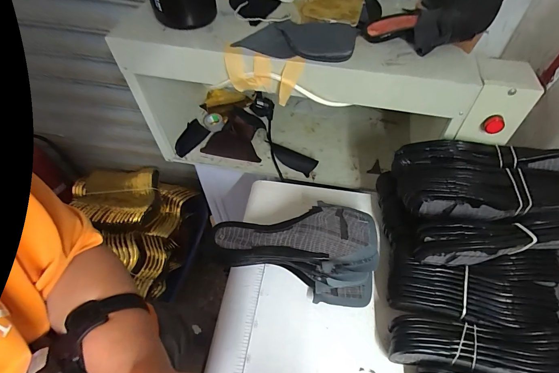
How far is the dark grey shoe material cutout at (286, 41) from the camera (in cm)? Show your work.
Opposite edges: (232, 44), (353, 52)
True size ≈ 19.8 cm
Size in pixels = √((353 − 232)² + (52 − 44)²) = 121 px
Focal length ≈ 300 px
Distance = focal length × true size / size in pixels = 300 × 19.8 / 121 = 49.1 cm
